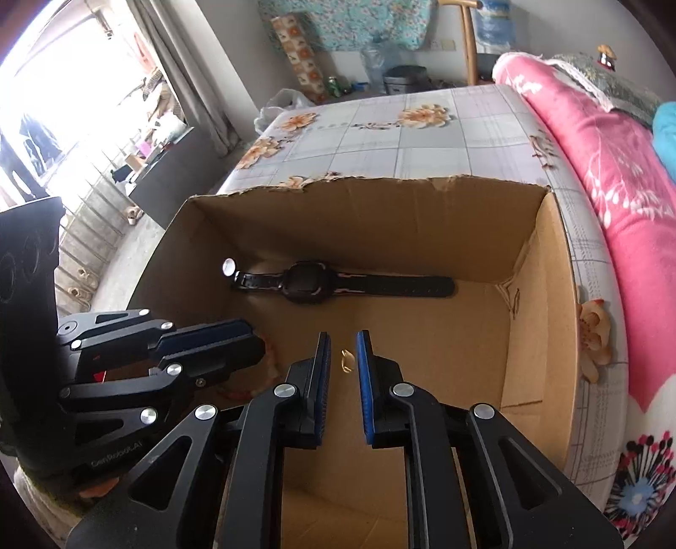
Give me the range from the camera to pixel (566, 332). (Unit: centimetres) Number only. 7.5
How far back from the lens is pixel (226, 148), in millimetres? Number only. 1560
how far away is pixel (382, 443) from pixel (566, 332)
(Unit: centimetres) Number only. 8.3
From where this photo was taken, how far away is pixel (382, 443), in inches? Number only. 2.6
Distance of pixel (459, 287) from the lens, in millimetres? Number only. 211
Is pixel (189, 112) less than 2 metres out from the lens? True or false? True.
